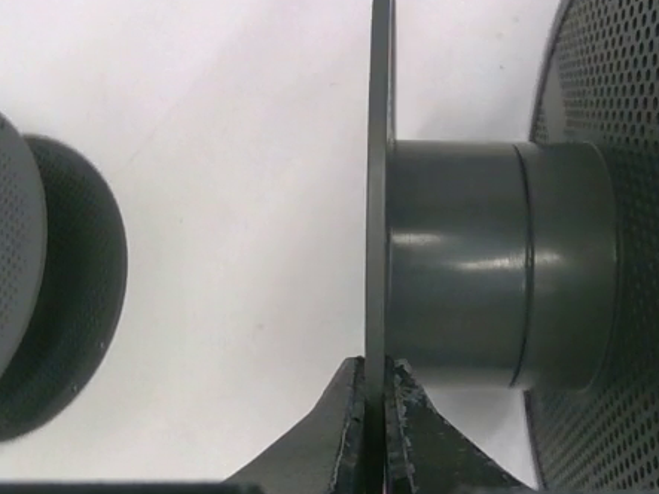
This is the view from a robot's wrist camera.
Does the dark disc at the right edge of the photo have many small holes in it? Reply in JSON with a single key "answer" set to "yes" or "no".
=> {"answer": "yes"}
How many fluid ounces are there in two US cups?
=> 16 fluid ounces
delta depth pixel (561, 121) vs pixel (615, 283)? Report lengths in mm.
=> about 40 mm
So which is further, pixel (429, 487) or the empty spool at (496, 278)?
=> the empty spool at (496, 278)
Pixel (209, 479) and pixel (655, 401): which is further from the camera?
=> pixel (209, 479)
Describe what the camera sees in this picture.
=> A dark grey spool with no wire or thread on it lies on its side on a pale surface, with its smooth round barrel facing the camera. Part of another dark grey spool shows at the left edge. The tips of a gripper reach in from the bottom.
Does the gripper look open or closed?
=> Closed or nearly closed
